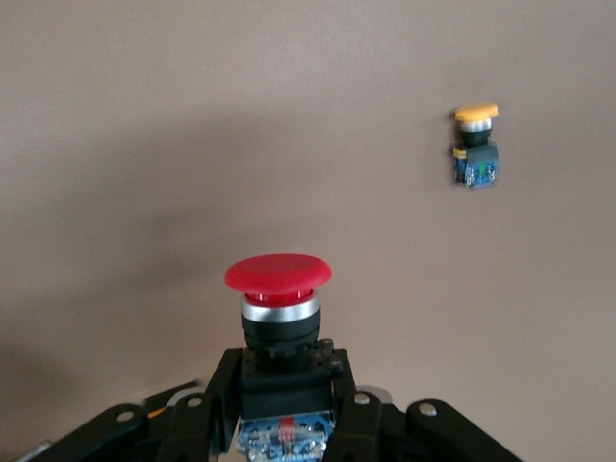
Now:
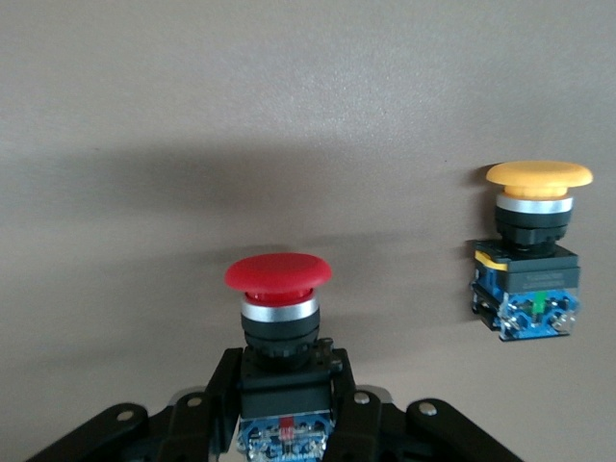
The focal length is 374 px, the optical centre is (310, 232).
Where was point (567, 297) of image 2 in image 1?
[494, 162]
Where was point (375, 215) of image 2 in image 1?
[407, 139]
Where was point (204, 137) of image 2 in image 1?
[331, 113]
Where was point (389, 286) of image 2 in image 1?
[416, 172]
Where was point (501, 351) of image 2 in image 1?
[471, 198]
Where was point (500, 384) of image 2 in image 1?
[472, 215]
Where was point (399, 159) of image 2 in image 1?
[416, 112]
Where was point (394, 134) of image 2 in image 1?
[412, 101]
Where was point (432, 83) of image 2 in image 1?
[427, 76]
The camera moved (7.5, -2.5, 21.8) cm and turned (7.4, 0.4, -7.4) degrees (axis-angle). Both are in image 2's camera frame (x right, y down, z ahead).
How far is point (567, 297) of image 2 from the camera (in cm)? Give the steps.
In image 1: (494, 162)
Lens distortion: small
Corrected for the turn = (494, 162) rotated by (-7.4, -0.4, 7.4) degrees = (493, 235)
Parallax in x = 493 - 567 = -74 px
Pixels from centre = 493 - 310 = 183 px
Depth = (focal length × move right - pixels from centre × move ahead) / parallax = (374 × 7.5 - 183 × 21.8) / (-74) = (2805 - 3989.4) / (-74) = -1184.4 / (-74) = 16.0 cm
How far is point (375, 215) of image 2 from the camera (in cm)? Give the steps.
In image 1: (407, 139)
Lens distortion: small
Corrected for the turn = (407, 139) rotated by (-7.4, -0.4, 7.4) degrees = (410, 202)
Parallax in x = 410 - 375 = 35 px
Pixels from centre = 410 - 310 = 100 px
Depth = (focal length × move right - pixels from centre × move ahead) / parallax = (374 × 7.5 - 100 × 21.8) / 35 = (2805 - 2180) / 35 = 625 / 35 = 17.9 cm
